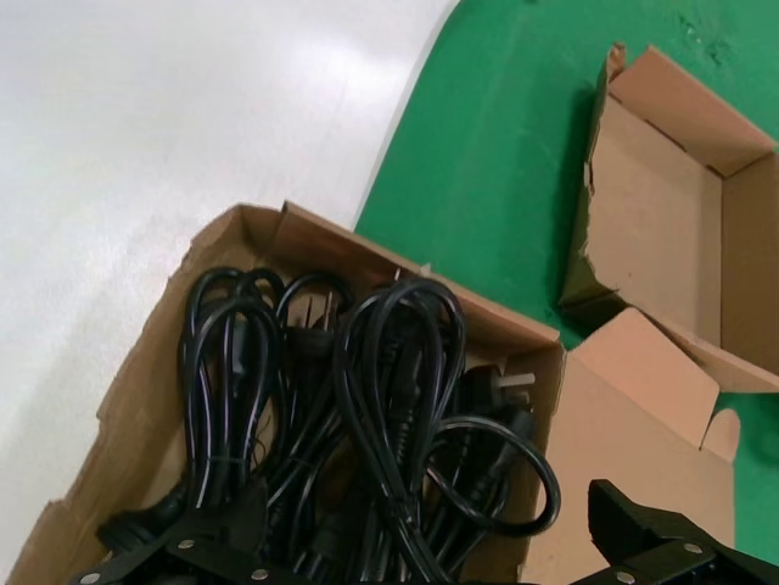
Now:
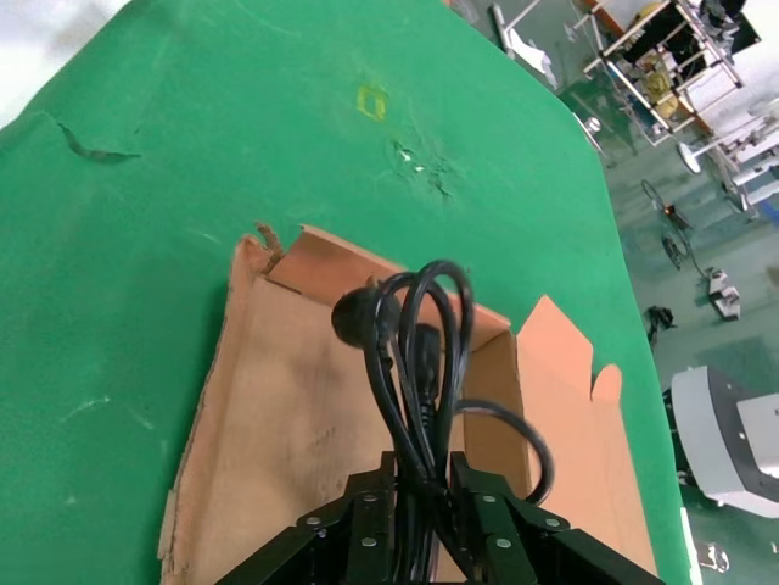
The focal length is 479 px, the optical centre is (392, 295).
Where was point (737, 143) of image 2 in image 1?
out of view
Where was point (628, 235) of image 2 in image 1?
out of view
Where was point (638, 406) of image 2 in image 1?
out of view
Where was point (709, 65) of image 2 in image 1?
out of view
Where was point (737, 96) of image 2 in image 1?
out of view
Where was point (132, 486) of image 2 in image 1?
[544, 177]
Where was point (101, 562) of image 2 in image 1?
[534, 205]
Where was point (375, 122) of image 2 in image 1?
[667, 0]
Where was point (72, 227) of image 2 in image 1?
[510, 39]
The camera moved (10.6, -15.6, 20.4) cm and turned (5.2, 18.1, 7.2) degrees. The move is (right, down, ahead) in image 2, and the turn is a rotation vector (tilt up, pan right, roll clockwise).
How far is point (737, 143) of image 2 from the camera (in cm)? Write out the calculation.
Match in image 1: out of view, so can't triangulate
Depth by eye ≈ 508.3 cm
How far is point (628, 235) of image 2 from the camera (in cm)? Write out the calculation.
Match in image 1: out of view, so can't triangulate
Depth by eye ≈ 302.5 cm
